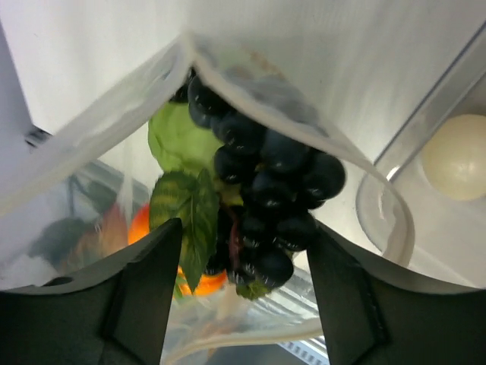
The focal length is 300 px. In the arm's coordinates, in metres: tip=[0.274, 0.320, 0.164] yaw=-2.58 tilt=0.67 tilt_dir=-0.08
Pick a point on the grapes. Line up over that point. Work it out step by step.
Grapes: at (266, 190)
Where the gripper would land: (242, 224)
Offset right in the image ≈ 0.019 m
Offset up in the image ≈ 0.030 m
Image right, in the arm's axes = (cos(yaw), sin(yaw)) = (cos(-2.58), sin(-2.58)) = (-0.846, -0.533)
Image up, in the arm's axes = (-sin(yaw), cos(yaw)) = (0.533, -0.846)
Move = offset right × image right + offset up × image up = 0.019 × (-0.846, -0.533) + 0.030 × (0.533, -0.846) = (0.000, -0.036) m
Goal = tip + move = (0.274, 0.320) + (0.000, -0.036) = (0.274, 0.284) m
Length of the move = √(0.000² + (-0.036)²) = 0.036 m
Already lined up (within 0.02 m)? 0.036 ≥ 0.02, so no
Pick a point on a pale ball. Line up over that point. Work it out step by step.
Pale ball: at (455, 157)
Where the gripper would land: (242, 224)
Offset right in the image ≈ 0.086 m
Offset up in the image ≈ 0.015 m
Image right, in the arm's axes = (cos(yaw), sin(yaw)) = (cos(-2.58), sin(-2.58)) = (-0.846, -0.533)
Image up, in the arm's axes = (-sin(yaw), cos(yaw)) = (0.533, -0.846)
Move = offset right × image right + offset up × image up = 0.086 × (-0.846, -0.533) + 0.015 × (0.533, -0.846) = (-0.065, -0.059) m
Goal = tip + move = (0.274, 0.320) + (-0.065, -0.059) = (0.209, 0.261) m
Length of the move = √((-0.065)² + (-0.059)²) = 0.088 m
Already lined up (within 0.02 m)? 0.088 ≥ 0.02, so no
